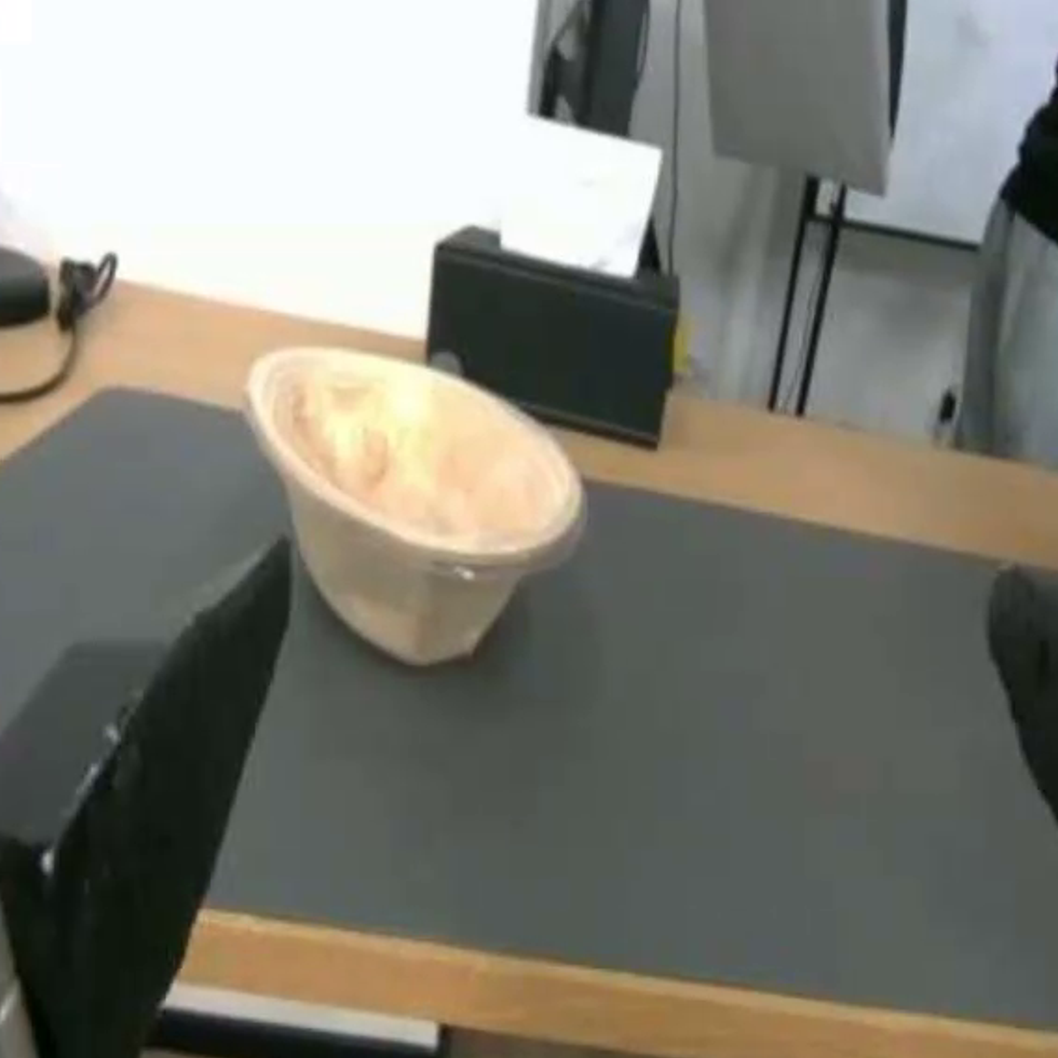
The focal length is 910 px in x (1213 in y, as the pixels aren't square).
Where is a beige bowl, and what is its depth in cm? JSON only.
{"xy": [434, 496], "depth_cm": 49.8}
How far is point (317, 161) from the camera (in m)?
0.86
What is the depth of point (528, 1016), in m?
0.31
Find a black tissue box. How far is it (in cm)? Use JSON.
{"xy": [570, 341], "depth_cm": 73.2}
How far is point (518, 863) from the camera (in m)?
0.34
